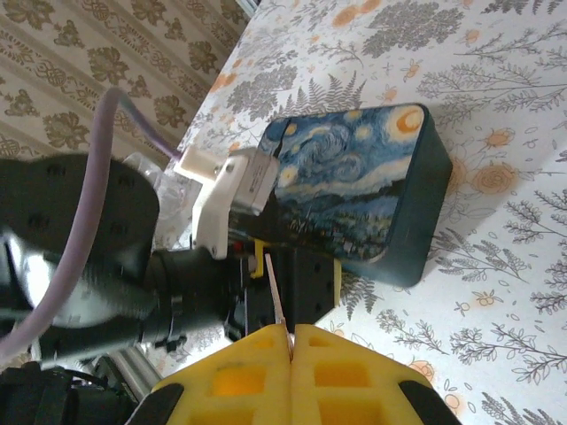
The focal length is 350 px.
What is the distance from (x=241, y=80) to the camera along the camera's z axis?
618 millimetres

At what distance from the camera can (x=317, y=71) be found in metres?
0.49

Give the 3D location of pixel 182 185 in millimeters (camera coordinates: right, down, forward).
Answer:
(-174, -45, 579)

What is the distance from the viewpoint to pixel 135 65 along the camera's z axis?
659 mm

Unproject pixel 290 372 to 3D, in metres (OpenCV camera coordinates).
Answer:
(0.001, 0.031, 0.067)

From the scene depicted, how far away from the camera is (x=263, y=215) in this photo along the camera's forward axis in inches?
12.24

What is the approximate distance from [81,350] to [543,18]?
1.442 feet

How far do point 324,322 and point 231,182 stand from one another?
0.536 ft

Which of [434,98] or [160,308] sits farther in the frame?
[434,98]

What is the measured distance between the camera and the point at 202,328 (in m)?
0.22

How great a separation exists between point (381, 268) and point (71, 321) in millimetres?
180

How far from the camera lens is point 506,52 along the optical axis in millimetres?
317

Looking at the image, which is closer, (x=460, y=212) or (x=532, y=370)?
(x=532, y=370)

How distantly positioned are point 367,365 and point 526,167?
0.27 metres

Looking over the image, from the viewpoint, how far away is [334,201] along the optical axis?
266 millimetres

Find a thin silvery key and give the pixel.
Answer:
(276, 293)

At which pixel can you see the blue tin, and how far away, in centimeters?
(354, 181), 26.2 centimeters

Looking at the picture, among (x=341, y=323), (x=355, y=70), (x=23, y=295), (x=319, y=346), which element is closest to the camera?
(x=319, y=346)

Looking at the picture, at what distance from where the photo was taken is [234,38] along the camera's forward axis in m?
0.79
